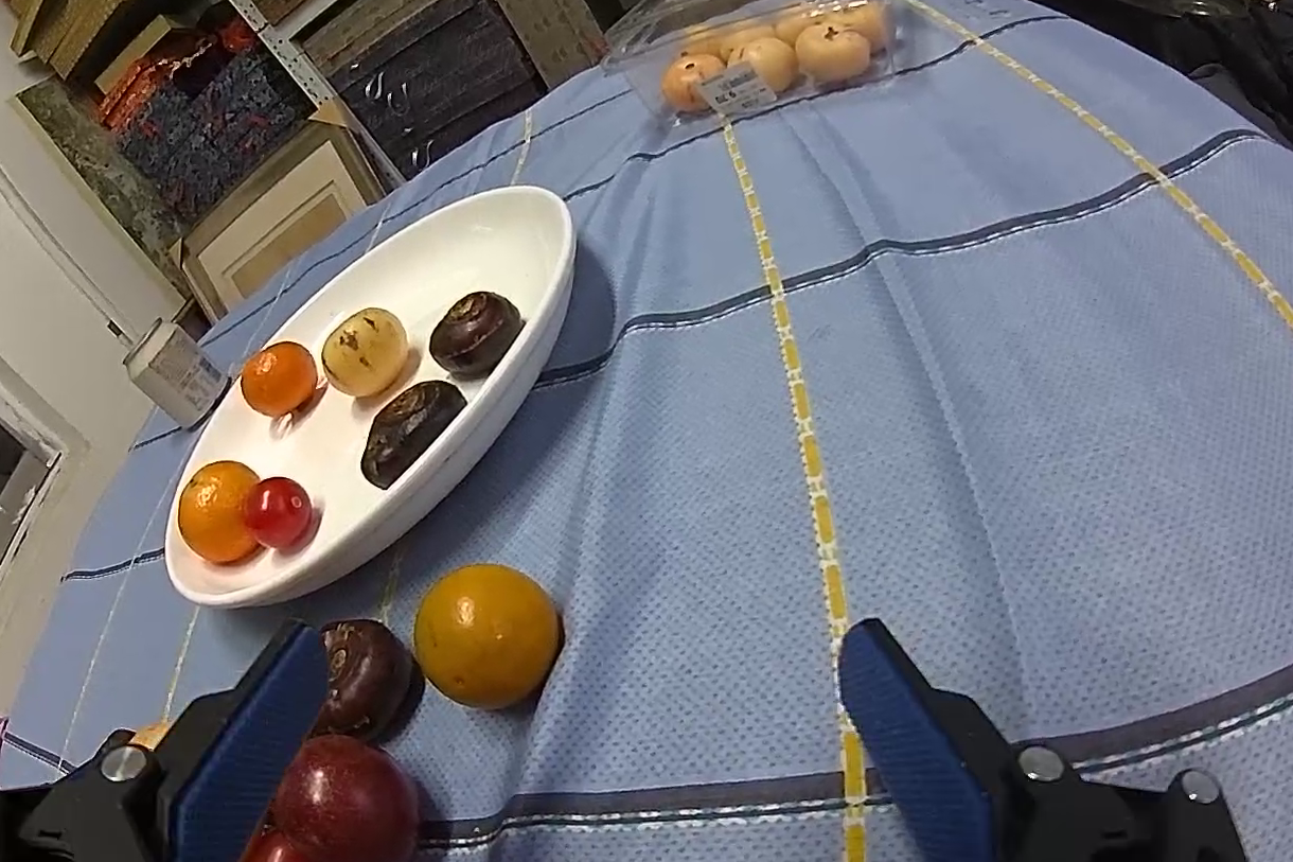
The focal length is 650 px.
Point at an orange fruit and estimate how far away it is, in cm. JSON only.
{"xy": [486, 637], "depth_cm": 15.1}
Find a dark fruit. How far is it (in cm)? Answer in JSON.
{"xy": [365, 674], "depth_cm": 18.0}
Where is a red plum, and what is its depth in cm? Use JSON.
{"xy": [349, 807], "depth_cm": 13.7}
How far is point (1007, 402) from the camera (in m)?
0.144
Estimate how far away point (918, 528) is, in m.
0.140
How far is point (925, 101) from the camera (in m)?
0.247
